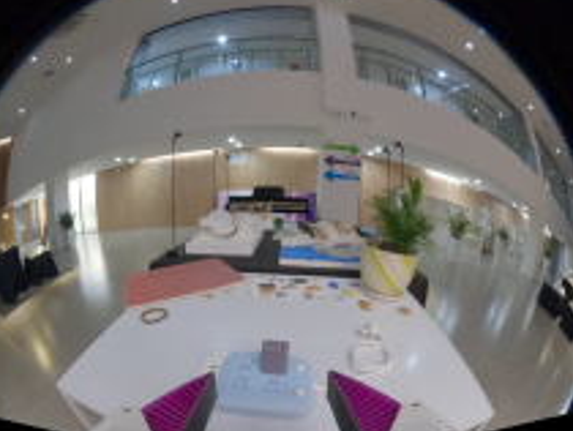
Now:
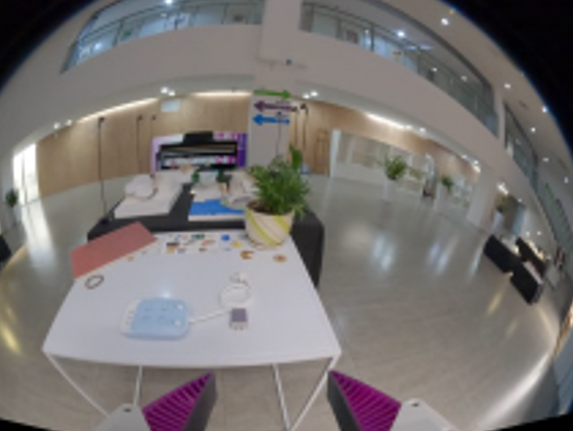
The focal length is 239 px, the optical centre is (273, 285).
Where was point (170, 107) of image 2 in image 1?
[237, 160]
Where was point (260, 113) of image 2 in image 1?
[331, 168]
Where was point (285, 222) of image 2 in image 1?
[411, 265]
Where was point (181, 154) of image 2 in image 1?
[251, 207]
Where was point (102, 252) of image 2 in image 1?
[169, 282]
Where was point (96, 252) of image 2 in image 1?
[161, 282]
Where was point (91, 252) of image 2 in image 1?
[154, 281]
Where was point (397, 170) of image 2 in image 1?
[460, 228]
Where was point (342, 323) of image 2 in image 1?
hidden
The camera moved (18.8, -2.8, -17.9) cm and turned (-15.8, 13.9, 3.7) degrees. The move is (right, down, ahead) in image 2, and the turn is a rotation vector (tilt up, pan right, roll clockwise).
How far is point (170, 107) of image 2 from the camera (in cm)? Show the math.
Same point in image 1: (237, 160)
Lens distortion: too large to triangulate
Depth: about 401.5 cm
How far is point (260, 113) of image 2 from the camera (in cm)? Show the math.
Same point in image 1: (331, 168)
Lens distortion: too large to triangulate
Depth: about 301.0 cm
